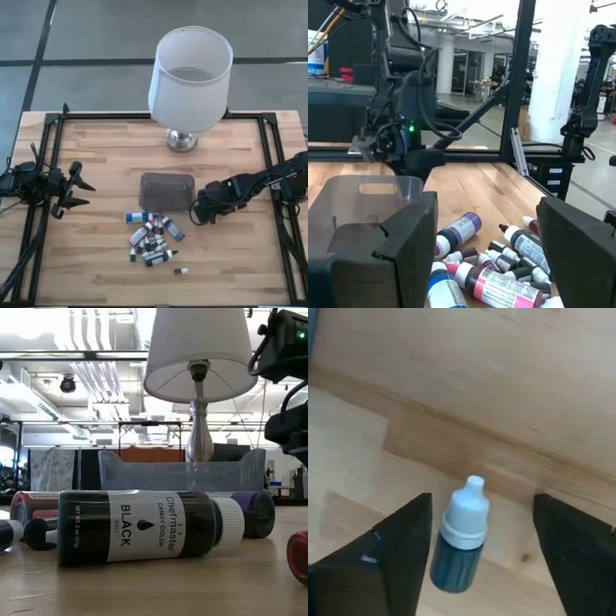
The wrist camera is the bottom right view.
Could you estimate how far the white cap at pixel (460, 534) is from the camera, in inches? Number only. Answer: 4
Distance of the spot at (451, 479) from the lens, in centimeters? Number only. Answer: 11
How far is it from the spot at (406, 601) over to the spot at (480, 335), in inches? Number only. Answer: 3
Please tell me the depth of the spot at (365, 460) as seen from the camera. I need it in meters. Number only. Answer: 0.11
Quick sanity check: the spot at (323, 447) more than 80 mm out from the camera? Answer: yes
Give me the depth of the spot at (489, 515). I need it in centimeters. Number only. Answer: 11
